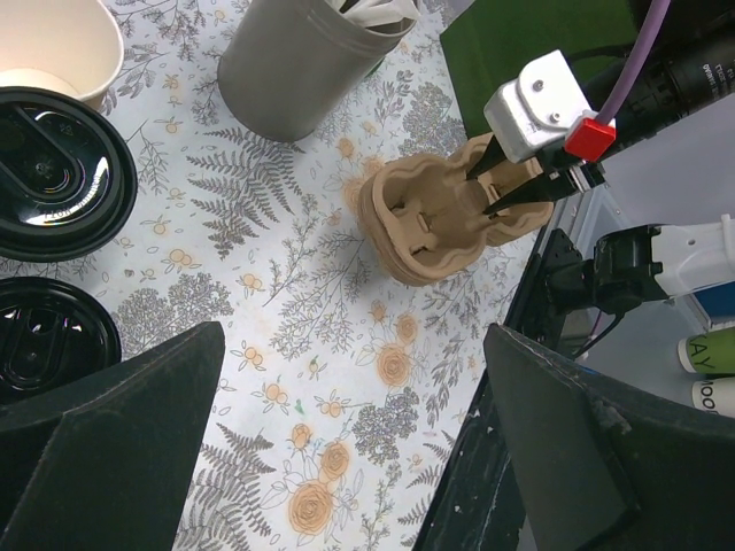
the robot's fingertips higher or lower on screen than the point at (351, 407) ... higher
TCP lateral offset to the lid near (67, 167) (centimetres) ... 14.6 to the left
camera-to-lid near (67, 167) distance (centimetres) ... 22.4
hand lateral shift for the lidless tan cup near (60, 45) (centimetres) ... 18.9 to the left
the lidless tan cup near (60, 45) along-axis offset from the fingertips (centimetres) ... 21.1
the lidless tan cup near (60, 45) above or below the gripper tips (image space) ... above
